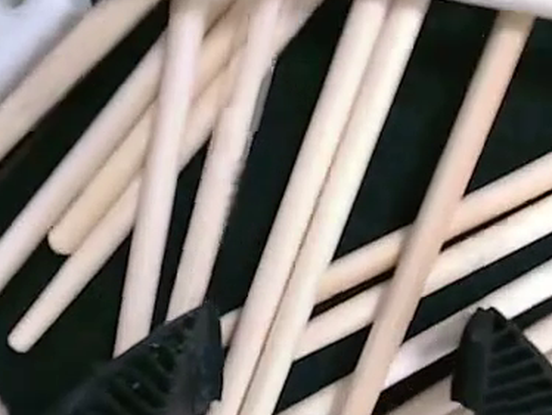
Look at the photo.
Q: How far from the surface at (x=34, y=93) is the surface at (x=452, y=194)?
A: 72 millimetres
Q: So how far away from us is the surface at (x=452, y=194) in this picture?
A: 116 millimetres
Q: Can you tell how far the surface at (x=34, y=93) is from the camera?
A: 111 millimetres
